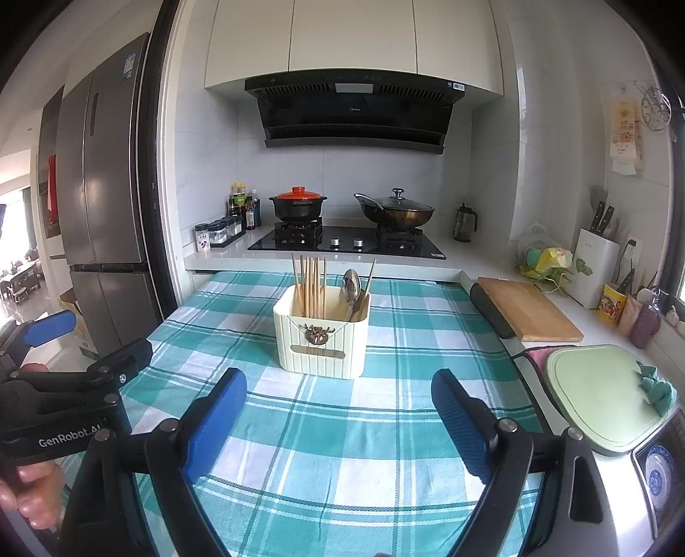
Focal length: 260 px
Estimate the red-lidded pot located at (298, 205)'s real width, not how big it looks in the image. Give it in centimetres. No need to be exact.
Looks like 22 cm.
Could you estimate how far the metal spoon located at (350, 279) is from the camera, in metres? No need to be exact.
0.50 m.
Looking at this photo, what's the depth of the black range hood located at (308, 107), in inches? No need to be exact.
Roughly 38 in from the viewpoint.
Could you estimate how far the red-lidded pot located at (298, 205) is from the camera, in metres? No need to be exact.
Depth: 1.04 m.
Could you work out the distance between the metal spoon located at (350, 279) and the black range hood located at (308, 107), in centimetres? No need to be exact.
96 cm
